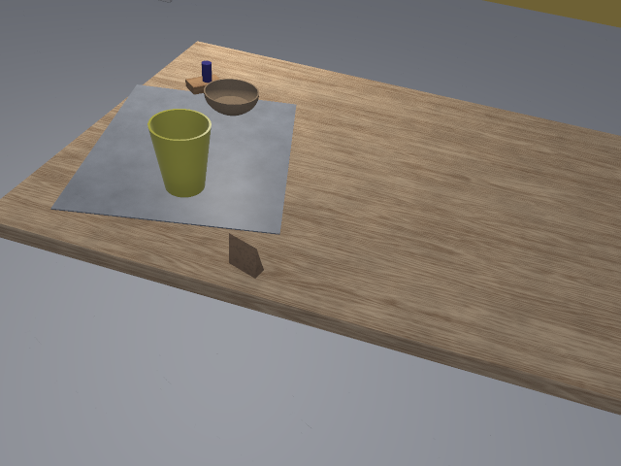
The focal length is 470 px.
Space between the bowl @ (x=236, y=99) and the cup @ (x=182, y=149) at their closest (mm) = 162
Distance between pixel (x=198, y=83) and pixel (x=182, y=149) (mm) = 346
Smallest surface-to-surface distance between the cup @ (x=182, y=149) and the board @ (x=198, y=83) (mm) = 248
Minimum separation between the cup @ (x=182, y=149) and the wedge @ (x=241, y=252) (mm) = 132
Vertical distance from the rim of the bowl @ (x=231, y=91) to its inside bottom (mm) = 28
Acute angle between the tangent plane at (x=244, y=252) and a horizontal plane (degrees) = 90
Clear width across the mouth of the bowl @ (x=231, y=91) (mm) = 95
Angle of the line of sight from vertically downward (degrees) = 47
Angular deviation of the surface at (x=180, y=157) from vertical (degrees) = 7
